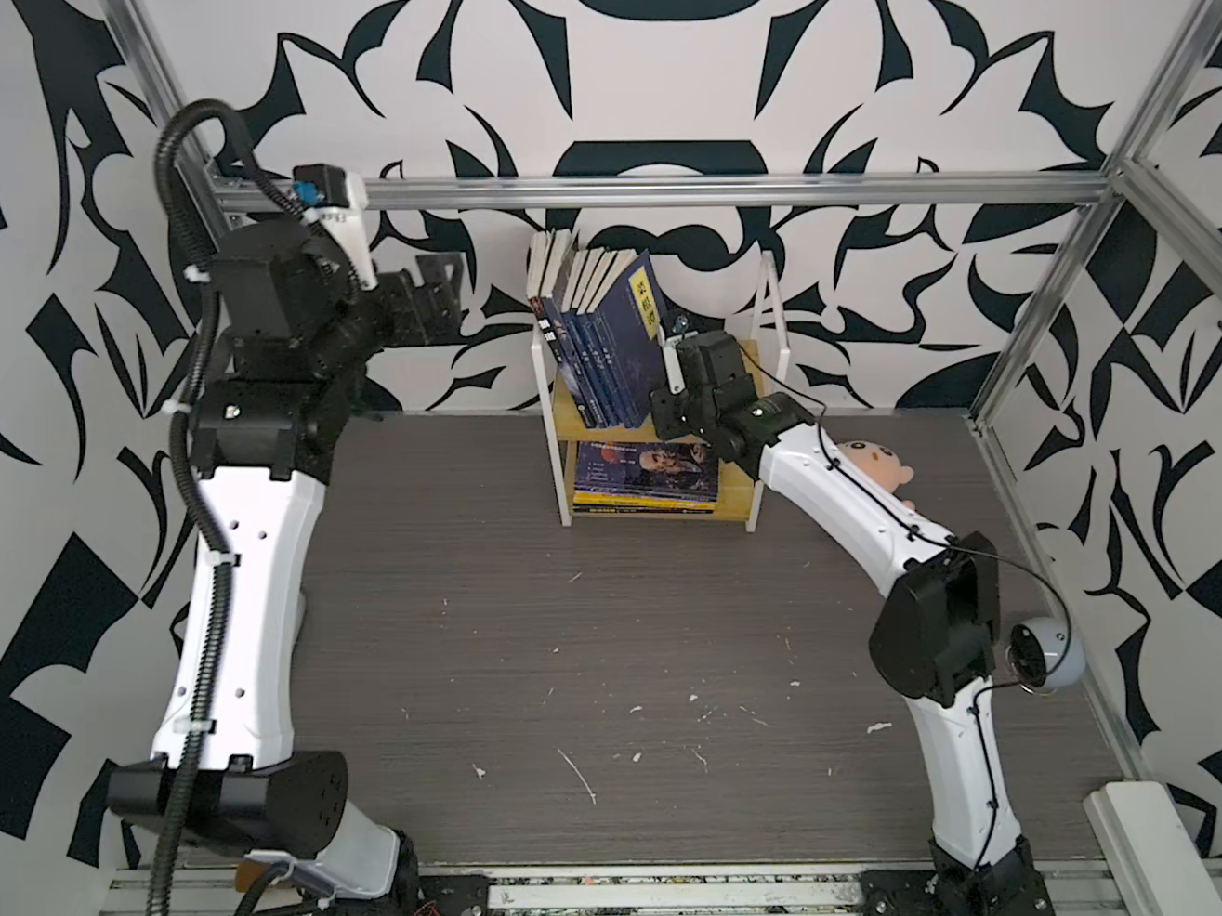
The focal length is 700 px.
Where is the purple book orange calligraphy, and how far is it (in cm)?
(550, 312), 80.4 cm
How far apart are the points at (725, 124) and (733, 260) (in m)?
0.208
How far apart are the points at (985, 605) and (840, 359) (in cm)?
71.6
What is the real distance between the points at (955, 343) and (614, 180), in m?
0.634
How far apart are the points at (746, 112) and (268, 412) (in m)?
0.727
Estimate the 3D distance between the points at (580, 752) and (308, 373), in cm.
58.4
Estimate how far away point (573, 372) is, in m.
0.864
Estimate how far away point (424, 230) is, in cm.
102.0
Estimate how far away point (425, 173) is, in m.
0.953
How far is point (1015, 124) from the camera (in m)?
0.911
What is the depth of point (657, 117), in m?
0.903
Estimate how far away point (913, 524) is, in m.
0.591
